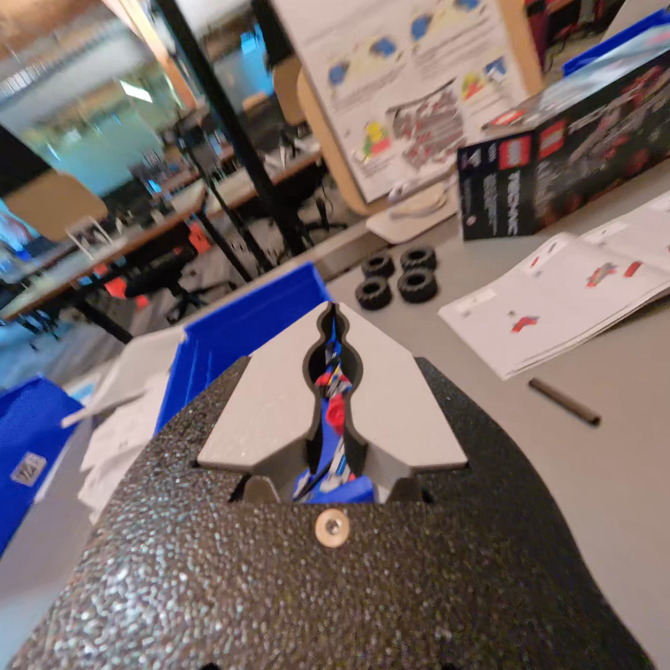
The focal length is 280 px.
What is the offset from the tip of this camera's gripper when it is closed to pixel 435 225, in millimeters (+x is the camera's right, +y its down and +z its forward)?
(188, -190, 374)

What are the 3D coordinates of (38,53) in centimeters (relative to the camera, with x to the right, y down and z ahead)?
(-428.6, -406.9, 406.9)

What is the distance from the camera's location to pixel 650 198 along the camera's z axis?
36.4 centimetres

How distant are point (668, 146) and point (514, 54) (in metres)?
0.250

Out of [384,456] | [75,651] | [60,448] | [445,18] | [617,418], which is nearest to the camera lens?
[75,651]

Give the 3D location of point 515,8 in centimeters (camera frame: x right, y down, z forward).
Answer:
(25.9, -46.7, 40.3)

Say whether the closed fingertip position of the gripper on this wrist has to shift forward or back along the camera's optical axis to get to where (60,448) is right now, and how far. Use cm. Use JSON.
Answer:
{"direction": "forward", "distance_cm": 34.4}

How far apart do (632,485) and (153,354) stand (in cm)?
63.7

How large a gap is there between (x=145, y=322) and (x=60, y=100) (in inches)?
172.62

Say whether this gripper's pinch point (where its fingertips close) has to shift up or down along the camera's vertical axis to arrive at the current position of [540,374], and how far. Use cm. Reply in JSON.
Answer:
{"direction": "down", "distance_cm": 5.2}

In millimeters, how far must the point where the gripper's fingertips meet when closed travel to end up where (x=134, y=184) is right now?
2532

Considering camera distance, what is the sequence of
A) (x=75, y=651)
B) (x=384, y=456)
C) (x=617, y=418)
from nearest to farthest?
(x=75, y=651) → (x=384, y=456) → (x=617, y=418)

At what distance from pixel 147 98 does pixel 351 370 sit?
651.3cm

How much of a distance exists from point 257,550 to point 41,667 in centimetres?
3.0

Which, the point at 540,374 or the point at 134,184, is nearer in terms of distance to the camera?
the point at 540,374

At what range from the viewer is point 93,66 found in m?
4.304

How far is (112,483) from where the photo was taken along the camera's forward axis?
329 mm

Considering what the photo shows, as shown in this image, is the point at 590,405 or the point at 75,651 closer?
the point at 75,651

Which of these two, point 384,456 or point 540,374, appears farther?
point 540,374

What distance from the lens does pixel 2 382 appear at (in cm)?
298.8

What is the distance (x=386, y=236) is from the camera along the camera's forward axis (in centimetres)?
56.3

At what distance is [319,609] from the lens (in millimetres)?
41

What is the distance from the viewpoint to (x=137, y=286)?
193.3cm

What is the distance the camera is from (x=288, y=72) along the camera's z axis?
1.309 metres

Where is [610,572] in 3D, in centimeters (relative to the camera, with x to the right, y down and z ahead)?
(17.1, 14.7, 17.4)

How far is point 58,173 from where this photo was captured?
129.6 cm

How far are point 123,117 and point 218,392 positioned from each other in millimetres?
6453
